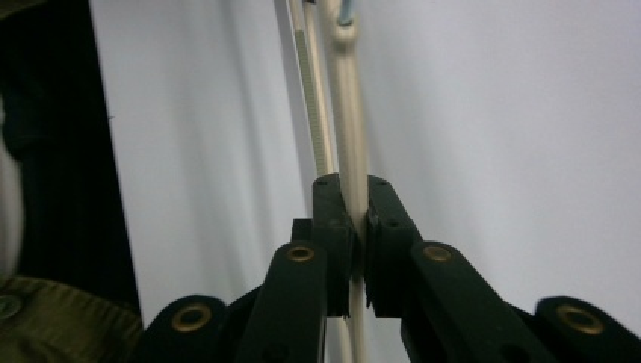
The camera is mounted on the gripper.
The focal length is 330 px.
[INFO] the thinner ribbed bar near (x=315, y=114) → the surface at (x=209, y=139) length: 6.6 cm
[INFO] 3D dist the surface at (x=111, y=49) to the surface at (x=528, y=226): 28.6 cm
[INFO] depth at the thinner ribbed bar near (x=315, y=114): 20.3 cm
